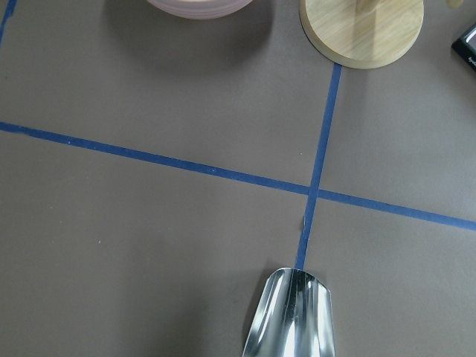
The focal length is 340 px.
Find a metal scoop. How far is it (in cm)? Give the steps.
Pixel: (291, 326)
Edge pixels: (256, 312), (331, 312)
Apparent size = 331 - 256 = 75 px
True size ≈ 8.3 cm
Distance = focal length * true size / apparent size = 340 * 8.3 / 75 = 37.6 cm
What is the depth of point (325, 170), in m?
0.404
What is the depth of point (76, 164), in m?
0.395
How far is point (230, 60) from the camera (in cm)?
41.4
